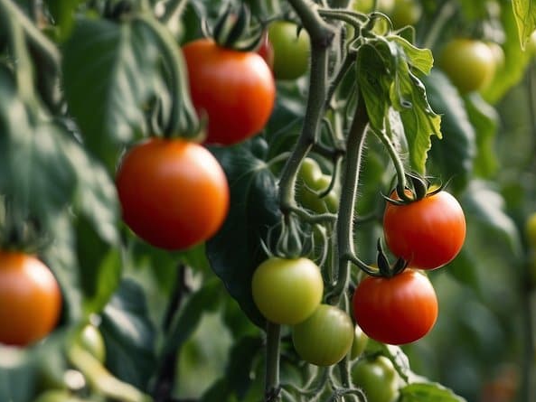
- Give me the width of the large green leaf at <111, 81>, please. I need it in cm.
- approx. 5.7 cm
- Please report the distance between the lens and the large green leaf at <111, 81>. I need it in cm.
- approx. 73.4 cm
